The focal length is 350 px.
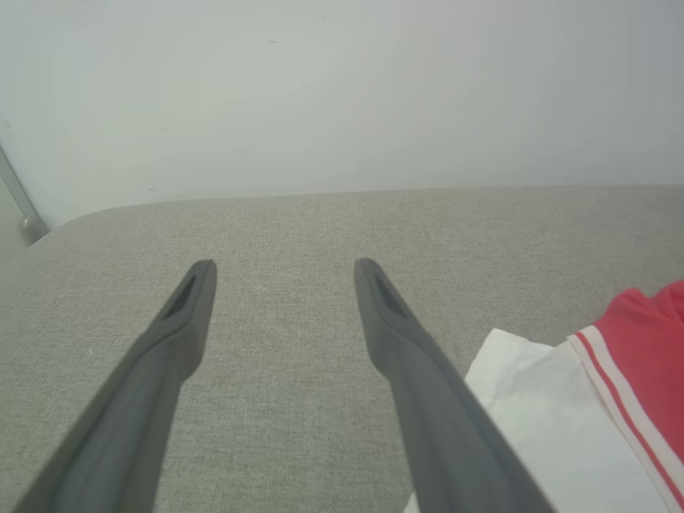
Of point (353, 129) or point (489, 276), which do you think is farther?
point (353, 129)

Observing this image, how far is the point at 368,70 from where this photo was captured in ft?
1.76

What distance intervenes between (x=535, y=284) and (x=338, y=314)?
15.0cm

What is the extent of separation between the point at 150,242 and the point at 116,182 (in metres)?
0.43

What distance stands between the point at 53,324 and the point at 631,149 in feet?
2.75

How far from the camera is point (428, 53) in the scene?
0.53m

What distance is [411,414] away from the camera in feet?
0.23

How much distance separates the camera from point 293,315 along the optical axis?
256 millimetres

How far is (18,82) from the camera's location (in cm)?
54.2

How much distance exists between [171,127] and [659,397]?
2.264ft

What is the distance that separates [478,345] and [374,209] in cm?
20.4

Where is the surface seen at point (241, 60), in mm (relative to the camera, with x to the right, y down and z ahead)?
(-158, -312, 526)

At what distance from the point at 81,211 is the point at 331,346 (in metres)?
0.76

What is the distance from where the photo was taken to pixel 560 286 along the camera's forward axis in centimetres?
27.7

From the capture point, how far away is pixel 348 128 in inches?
23.29

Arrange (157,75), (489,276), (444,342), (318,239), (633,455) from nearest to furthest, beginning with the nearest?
(633,455), (444,342), (489,276), (318,239), (157,75)

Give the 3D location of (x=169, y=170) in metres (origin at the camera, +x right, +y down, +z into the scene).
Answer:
(-0.337, -0.169, 0.644)

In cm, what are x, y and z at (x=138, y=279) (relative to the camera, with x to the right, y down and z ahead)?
(-18.2, 2.1, 29.5)

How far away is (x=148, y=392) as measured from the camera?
0.07 m

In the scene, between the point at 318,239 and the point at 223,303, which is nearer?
the point at 223,303

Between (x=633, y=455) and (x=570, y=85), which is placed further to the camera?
(x=570, y=85)

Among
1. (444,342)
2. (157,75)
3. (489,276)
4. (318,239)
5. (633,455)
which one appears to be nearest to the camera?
(633,455)

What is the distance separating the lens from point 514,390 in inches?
8.18
